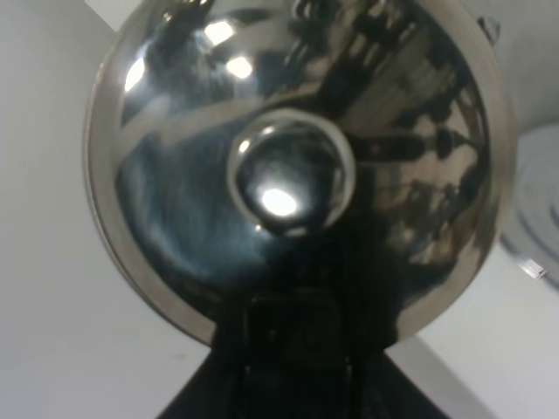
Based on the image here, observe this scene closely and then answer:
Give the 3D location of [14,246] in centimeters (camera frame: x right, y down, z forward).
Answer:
(-17.4, 2.6, 35.3)

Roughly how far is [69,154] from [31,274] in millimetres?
85

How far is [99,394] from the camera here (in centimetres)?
34.7

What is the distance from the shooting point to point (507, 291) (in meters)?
0.30

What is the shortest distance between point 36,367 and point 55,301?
4.3cm

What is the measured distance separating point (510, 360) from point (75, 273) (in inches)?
11.59

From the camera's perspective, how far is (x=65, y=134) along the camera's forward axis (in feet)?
1.22

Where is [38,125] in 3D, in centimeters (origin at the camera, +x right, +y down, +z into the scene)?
(-16.4, -5.6, 36.7)

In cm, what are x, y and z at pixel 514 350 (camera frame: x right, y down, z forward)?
(15.0, 9.1, 34.1)

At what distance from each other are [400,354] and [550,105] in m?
0.26

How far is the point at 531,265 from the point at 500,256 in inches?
0.62

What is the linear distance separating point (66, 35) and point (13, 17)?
3.7 centimetres

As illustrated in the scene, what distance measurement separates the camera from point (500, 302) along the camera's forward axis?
0.31m

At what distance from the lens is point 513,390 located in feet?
1.25

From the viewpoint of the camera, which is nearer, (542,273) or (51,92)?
(542,273)

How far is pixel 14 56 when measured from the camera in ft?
1.21

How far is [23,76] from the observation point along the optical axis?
1.209 feet

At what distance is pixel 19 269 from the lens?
352mm

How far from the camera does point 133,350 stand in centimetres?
35.8

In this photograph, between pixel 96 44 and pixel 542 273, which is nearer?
pixel 542 273

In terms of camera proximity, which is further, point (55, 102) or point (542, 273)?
point (55, 102)
